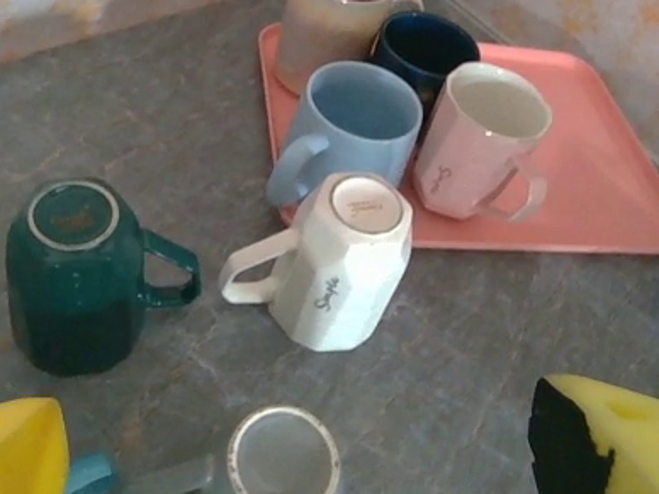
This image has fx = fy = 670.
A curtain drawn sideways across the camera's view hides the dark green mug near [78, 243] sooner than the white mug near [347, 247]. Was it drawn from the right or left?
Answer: left
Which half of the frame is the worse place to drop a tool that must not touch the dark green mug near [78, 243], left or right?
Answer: left
